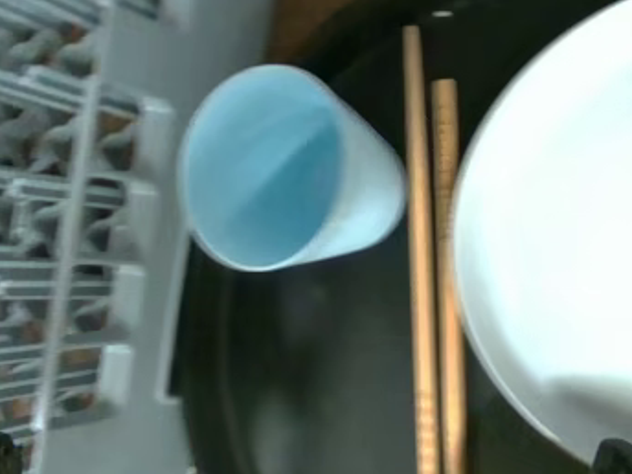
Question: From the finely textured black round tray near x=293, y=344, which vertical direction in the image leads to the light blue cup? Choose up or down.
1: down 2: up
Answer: 2

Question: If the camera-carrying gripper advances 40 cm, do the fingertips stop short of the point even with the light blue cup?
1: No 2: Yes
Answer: 1

